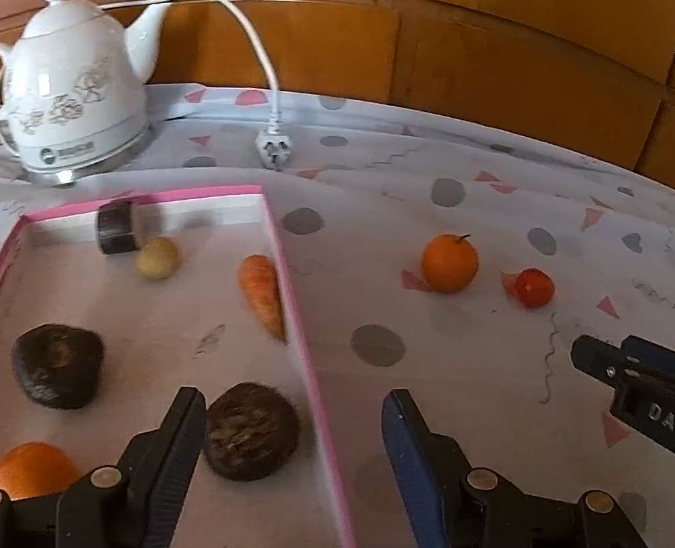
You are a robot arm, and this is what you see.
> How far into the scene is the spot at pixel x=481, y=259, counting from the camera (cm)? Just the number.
30.5
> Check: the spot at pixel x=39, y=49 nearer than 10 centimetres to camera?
No.
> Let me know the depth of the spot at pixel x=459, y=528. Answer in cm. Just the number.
6.7
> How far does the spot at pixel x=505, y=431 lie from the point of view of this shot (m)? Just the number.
0.196
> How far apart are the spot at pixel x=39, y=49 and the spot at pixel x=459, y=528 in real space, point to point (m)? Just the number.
0.412
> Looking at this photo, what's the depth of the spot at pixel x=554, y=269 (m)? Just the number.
0.314
